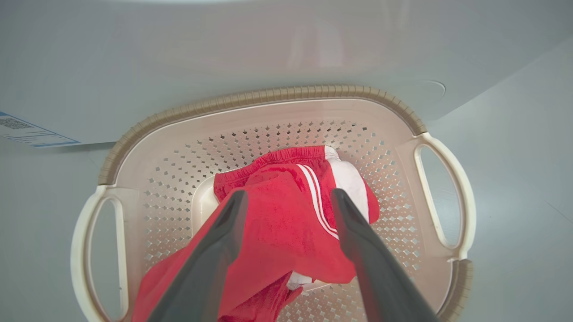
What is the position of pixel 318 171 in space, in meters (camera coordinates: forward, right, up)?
(0.231, 0.035, -0.016)

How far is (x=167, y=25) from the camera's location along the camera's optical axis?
0.123 meters

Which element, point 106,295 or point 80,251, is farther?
point 106,295

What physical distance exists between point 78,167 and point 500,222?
1.927 feet

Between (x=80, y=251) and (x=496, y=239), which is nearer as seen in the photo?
(x=80, y=251)

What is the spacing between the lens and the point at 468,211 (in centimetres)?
14.6

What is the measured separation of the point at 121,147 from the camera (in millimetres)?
171

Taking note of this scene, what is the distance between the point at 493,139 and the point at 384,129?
0.288m

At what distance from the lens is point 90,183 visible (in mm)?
276

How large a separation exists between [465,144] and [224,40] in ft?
1.238

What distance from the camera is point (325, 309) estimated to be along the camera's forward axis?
213 mm

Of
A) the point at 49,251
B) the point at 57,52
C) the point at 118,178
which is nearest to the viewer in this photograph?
the point at 57,52

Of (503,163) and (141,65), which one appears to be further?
(503,163)

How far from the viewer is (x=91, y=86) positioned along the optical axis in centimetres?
16.7

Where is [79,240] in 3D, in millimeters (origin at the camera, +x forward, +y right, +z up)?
(142, -137, -56)

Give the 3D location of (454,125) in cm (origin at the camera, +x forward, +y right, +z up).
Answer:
(34.3, 26.7, 5.0)

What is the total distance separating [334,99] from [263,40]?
83mm

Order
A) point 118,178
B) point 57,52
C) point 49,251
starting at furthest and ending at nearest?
point 49,251 → point 118,178 → point 57,52

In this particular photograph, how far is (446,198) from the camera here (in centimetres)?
30.8

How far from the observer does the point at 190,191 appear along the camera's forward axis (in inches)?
10.11

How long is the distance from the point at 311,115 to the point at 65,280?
1.111 feet

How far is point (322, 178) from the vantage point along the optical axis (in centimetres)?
22.4

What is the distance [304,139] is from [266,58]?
0.101 meters
